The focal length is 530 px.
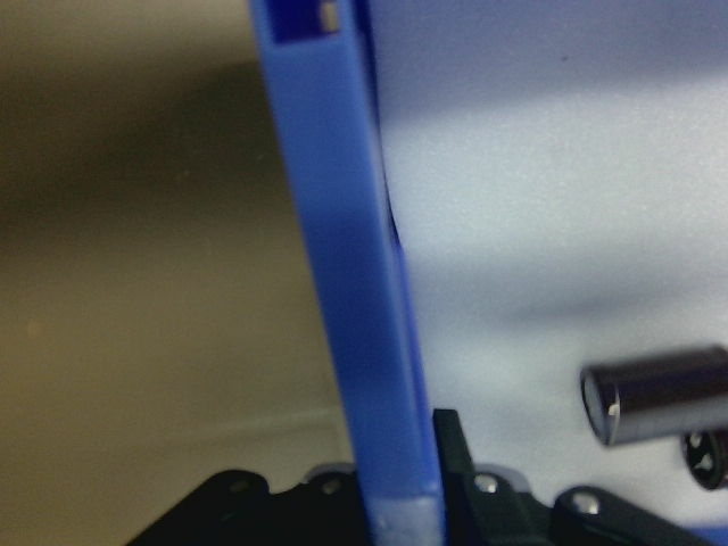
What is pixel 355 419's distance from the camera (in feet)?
0.304

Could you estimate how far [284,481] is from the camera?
0.862 feet

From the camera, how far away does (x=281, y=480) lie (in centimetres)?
26.3

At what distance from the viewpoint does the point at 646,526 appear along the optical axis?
10.0 centimetres

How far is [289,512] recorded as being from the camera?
0.339 feet

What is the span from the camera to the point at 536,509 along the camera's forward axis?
4.18 inches

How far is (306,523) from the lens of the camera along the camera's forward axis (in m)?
0.101

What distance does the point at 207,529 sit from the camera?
0.325ft

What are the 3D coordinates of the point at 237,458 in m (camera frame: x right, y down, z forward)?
(-0.064, 0.091, 0.257)

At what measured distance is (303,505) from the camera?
10.6cm
